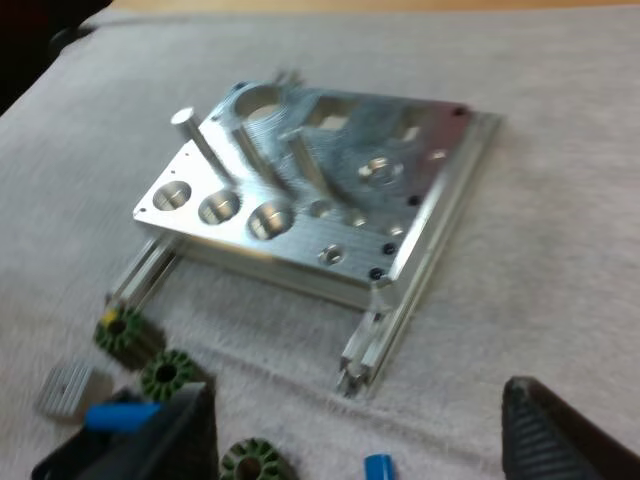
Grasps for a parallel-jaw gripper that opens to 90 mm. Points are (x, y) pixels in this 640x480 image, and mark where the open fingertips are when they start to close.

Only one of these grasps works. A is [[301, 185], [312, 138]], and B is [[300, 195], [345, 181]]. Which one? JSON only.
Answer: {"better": "A", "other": "misses"}

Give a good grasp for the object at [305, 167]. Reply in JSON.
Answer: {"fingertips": [[271, 171], [337, 150]]}

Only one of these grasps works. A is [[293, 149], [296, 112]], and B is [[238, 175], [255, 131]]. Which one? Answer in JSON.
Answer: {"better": "B", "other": "misses"}

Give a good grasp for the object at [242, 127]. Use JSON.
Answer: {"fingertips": [[226, 154], [274, 152]]}

